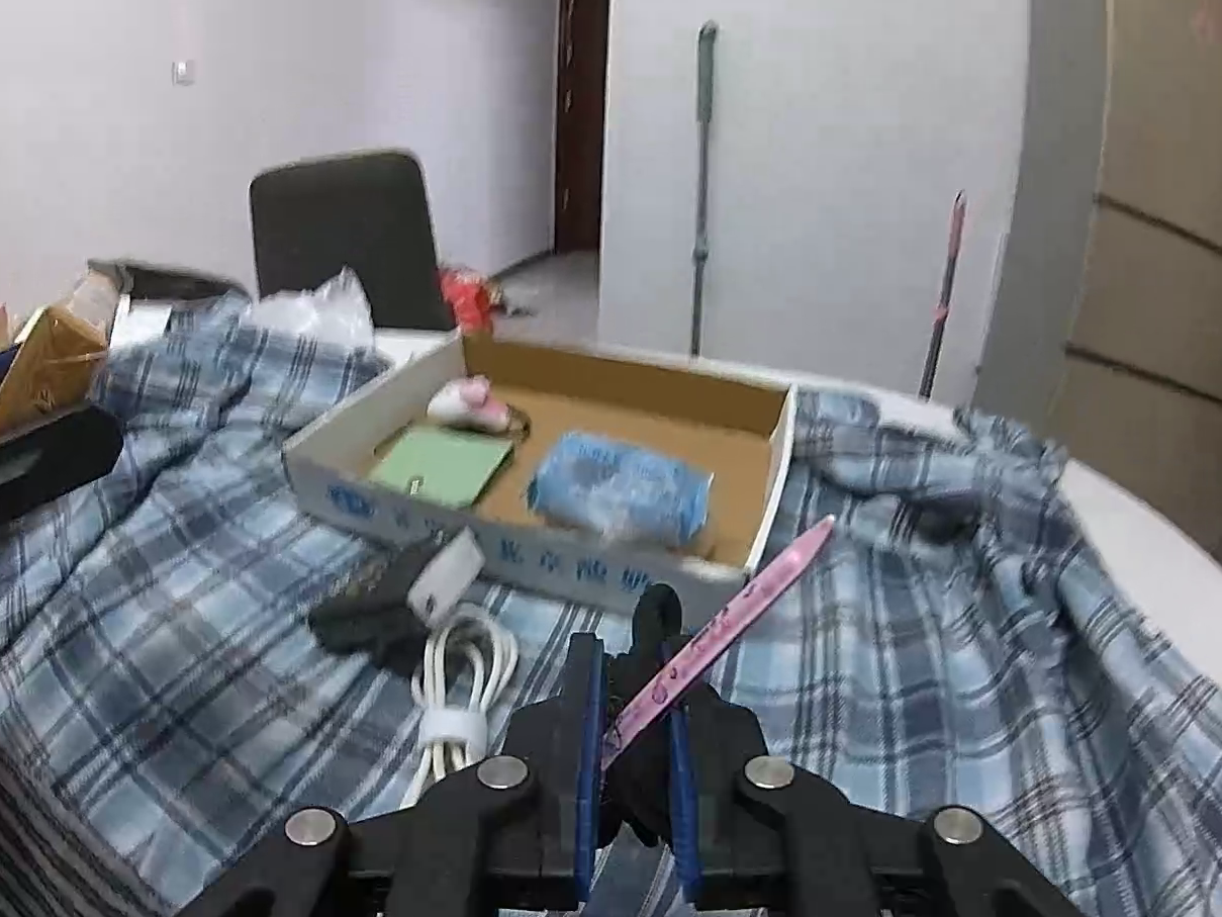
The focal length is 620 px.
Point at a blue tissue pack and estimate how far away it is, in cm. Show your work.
Position in the image: (620, 488)
Opposite edges: (540, 466), (705, 520)
Size in the image = sqrt((705 - 540)^2 + (520 - 466)^2) = 174 px
True size ≈ 7.6 cm
Distance from the camera = focal length * true size / size in the image = 620 * 7.6 / 174 = 27.1 cm
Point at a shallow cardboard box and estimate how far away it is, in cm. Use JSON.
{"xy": [756, 544], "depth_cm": 24.3}
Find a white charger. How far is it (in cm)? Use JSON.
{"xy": [448, 576], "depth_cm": 22.1}
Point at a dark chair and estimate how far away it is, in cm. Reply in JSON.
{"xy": [347, 236], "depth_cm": 100.8}
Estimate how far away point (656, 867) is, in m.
0.166
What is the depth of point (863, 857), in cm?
6.0
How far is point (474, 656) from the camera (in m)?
0.228
